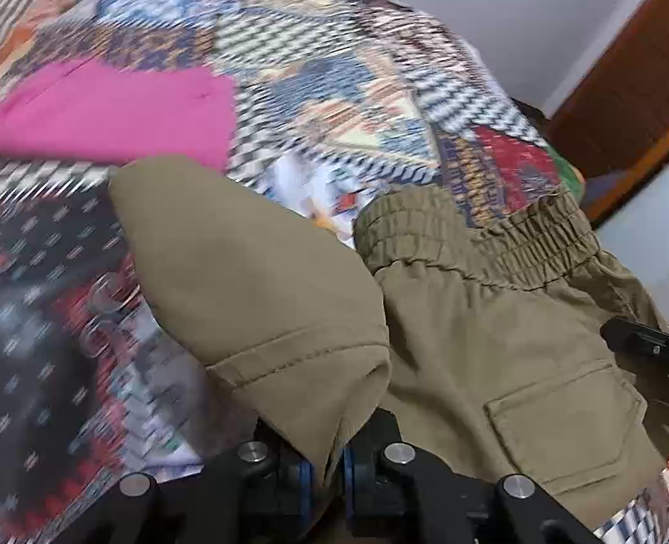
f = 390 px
(1) Between the point at (540, 27) and the point at (336, 456), what's closest to the camera?
Solution: the point at (336, 456)
(2) the point at (238, 226) further from lens than the point at (239, 142)
Solution: no
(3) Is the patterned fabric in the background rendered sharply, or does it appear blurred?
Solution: Somewhat blurred
(4) Give me the depth of the point at (345, 1). (Unit: millimeters) Roughly is fine.
Solution: around 525 millimetres
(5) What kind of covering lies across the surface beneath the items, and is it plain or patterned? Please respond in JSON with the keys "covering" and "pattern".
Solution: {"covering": "fabric", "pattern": "patterned"}
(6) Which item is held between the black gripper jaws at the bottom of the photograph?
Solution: The khaki garment
(7) Is it the case that the point at (180, 276) is closer to the camera than the folded pink garment at (108, 116)?
Solution: yes
